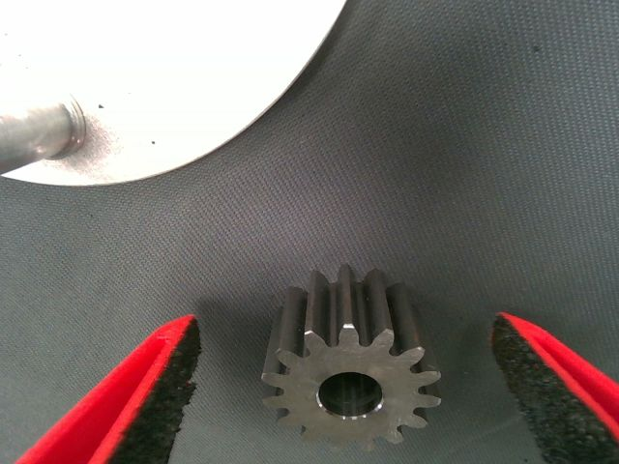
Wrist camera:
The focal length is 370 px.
Q: Point (464, 153) — depth?
(a) 8 centimetres (b) 18 centimetres
A: (a) 8 centimetres
Q: If you stretched a string from point (222, 18) straight to point (52, 219), how long would it be?
(a) 13 centimetres (b) 7 centimetres
A: (b) 7 centimetres
Q: camera to point (165, 112) distance pls
(a) 8 centimetres (b) 16 centimetres (c) 33 centimetres
A: (a) 8 centimetres
